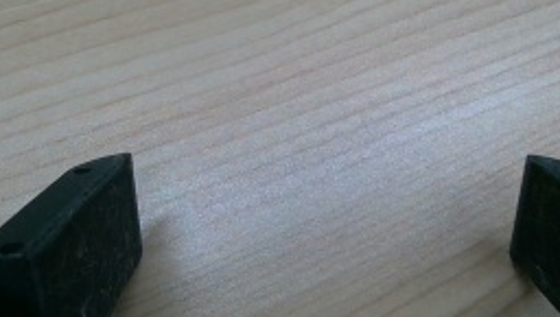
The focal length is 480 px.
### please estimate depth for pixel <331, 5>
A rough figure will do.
Around 138 mm.

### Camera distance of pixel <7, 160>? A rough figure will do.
The depth is 114 mm.

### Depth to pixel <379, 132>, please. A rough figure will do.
Maybe 118 mm.

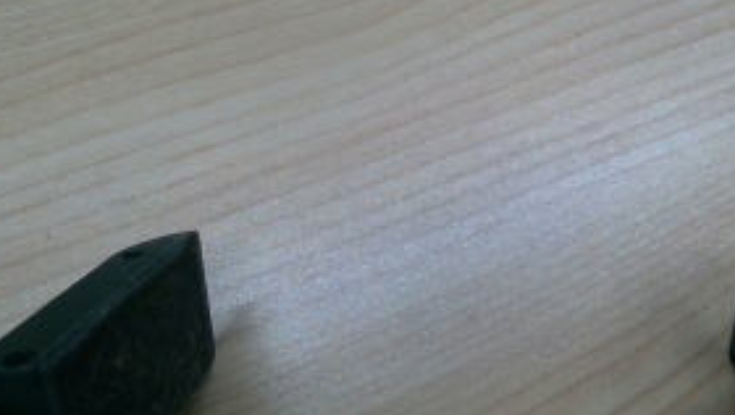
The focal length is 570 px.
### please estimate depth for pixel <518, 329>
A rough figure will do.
Around 99 mm.

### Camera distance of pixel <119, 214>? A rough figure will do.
The depth is 117 mm.

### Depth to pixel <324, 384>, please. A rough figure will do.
Maybe 98 mm.

